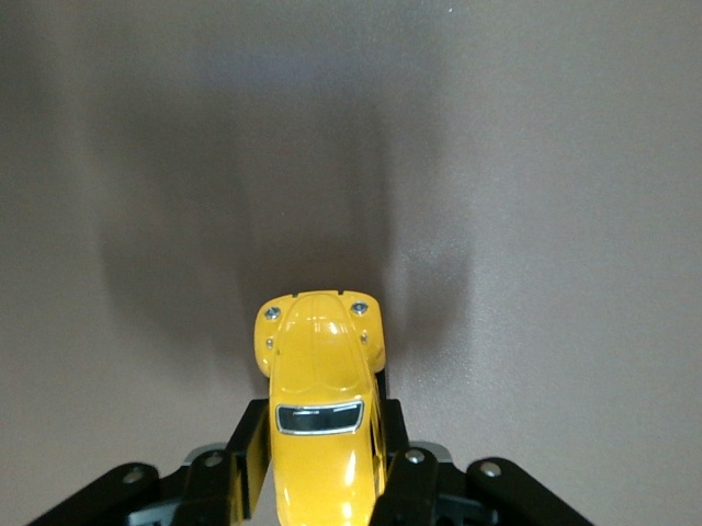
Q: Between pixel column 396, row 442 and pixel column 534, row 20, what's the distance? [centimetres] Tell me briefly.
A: Somewhere around 15 centimeters.
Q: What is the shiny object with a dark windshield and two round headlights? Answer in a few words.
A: a toy car
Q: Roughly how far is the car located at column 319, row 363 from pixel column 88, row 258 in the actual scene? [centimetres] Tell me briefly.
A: 10 centimeters
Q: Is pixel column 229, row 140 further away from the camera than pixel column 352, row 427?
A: Yes.
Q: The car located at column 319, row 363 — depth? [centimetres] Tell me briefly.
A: Around 13 centimeters.
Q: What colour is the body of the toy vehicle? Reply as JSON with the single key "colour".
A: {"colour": "yellow"}
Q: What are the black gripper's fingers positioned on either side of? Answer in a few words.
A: a toy car
